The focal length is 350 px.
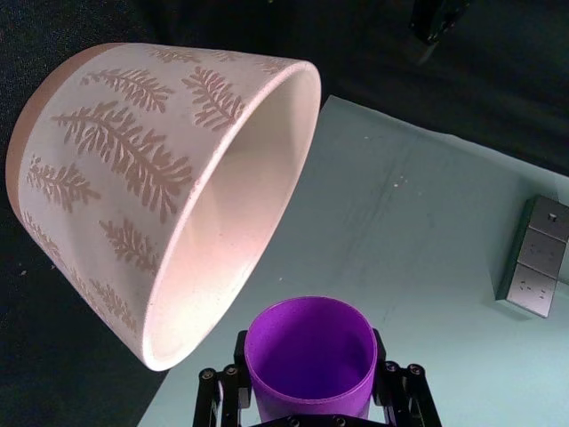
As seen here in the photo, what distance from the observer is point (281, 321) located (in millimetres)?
153

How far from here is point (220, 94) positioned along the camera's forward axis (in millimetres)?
92

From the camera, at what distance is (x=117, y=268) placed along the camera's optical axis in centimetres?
9.0

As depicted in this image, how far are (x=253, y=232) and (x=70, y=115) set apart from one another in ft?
0.368

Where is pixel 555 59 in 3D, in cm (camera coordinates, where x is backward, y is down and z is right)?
(-62.5, -27.9, 48.8)

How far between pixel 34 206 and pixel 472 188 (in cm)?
84.7

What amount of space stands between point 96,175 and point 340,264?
690 millimetres

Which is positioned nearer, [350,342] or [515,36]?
[350,342]

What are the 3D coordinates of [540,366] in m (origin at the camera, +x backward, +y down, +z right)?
(-0.684, 0.301, 0.506)

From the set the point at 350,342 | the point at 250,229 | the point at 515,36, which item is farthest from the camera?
the point at 515,36

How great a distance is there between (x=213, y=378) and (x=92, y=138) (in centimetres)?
9.3

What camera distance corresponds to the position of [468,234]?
0.758 meters

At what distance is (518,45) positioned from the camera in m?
0.630

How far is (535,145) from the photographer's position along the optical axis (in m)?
0.729

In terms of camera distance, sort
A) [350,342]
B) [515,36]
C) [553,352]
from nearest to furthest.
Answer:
[350,342]
[515,36]
[553,352]

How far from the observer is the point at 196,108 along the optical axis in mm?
90

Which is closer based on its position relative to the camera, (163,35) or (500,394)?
(163,35)

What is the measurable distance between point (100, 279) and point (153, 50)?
76 millimetres

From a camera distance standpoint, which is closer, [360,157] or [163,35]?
[163,35]

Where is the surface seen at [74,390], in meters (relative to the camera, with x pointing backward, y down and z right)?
(-0.257, 0.131, -0.156)

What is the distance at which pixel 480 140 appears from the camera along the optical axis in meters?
0.760

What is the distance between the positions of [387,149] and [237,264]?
2.312ft

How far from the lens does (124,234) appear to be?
87 mm
